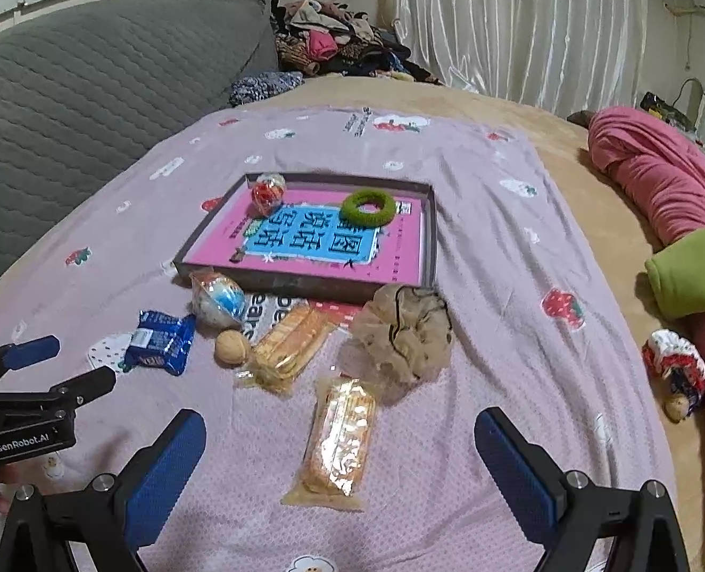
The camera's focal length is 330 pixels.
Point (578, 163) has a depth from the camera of 71.8 cm.
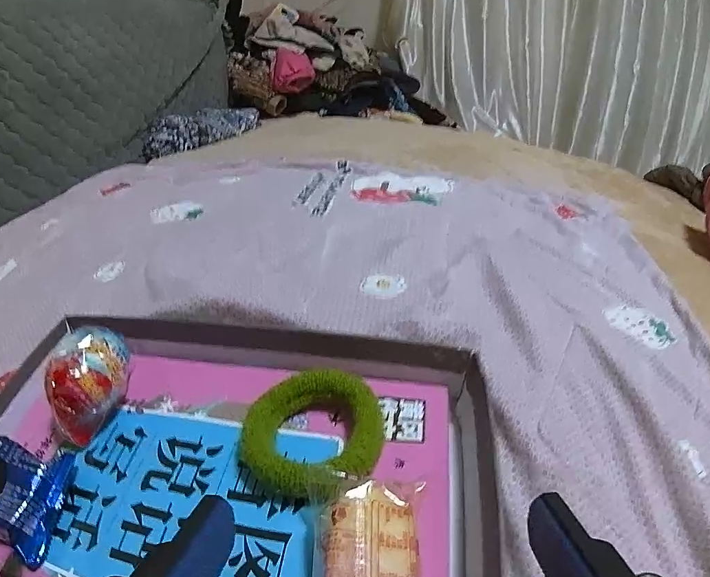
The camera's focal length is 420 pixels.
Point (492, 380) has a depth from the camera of 25.4 cm.
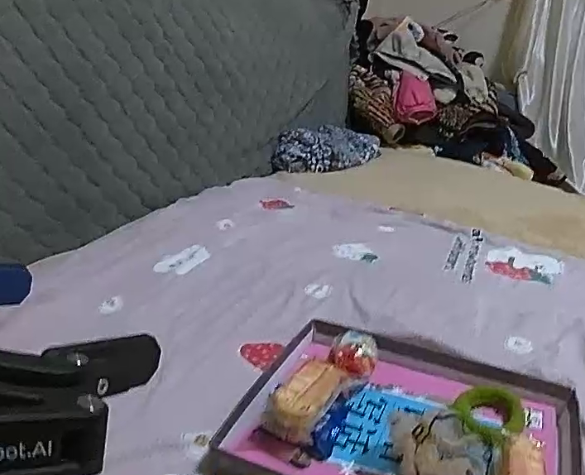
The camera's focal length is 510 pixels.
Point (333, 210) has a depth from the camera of 99.4 cm.
